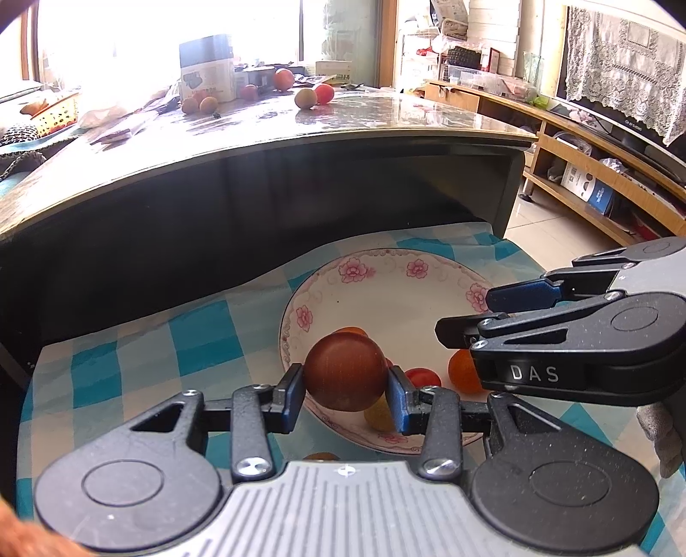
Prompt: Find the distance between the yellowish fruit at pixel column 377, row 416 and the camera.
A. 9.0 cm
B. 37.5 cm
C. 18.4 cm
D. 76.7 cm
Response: C

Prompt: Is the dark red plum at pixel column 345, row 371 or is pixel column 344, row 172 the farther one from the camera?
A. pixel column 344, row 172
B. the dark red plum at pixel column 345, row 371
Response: A

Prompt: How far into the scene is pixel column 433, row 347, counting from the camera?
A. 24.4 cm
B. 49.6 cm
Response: A

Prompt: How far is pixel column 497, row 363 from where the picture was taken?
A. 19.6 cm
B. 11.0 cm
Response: B

